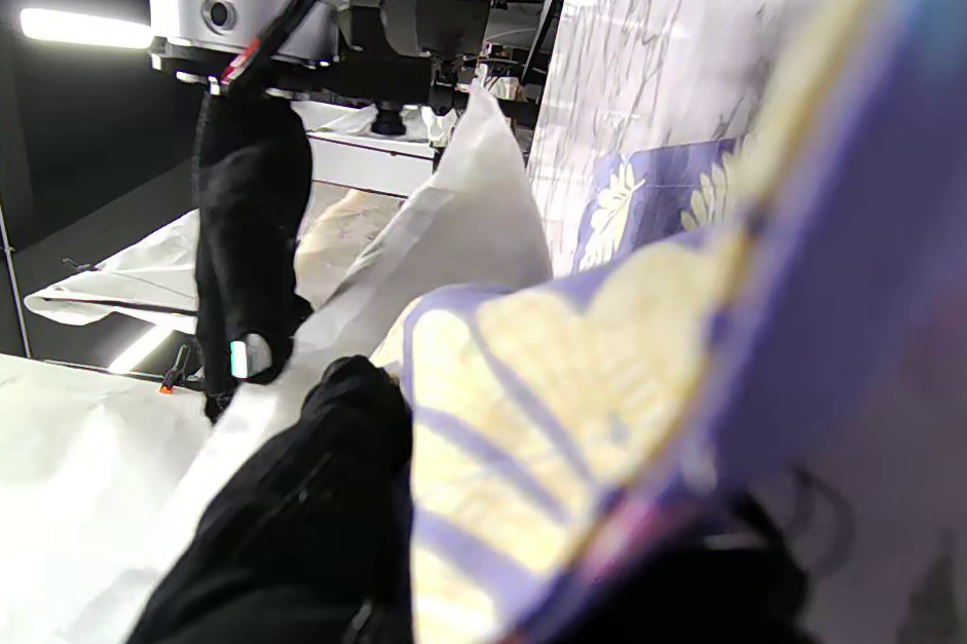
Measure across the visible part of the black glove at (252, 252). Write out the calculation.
Real size ≈ 12.0 cm
Endpoints: (252, 96), (252, 381)
Apparent size = 381 − 96 = 285 px
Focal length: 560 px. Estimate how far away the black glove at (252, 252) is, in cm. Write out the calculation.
Distance = focal length × real size ÷ apparent size = 560 × 12.0 ÷ 285 = 23.6 cm
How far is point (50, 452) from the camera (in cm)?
88.3
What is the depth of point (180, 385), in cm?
105.5
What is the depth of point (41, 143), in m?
3.193
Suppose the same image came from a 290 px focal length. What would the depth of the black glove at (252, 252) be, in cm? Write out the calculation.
Distance = focal length × real size ÷ apparent size = 290 × 12.0 ÷ 285 = 12.2 cm
